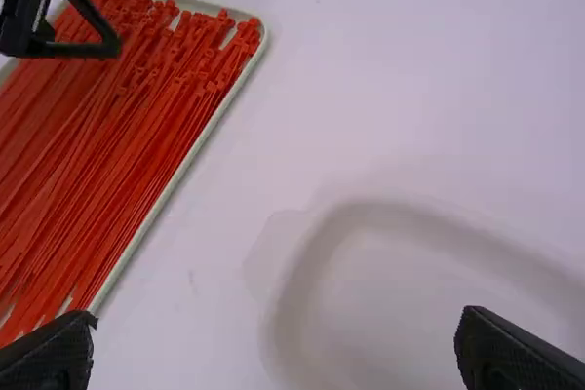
What's the remaining forward stroke to the shallow white container at (420, 314), in mm? Answer in JSON.

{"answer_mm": 118}

The gripper must shift which way to line up with the shallow white container at (420, 314), left or right? Answer in JSON.

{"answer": "right"}

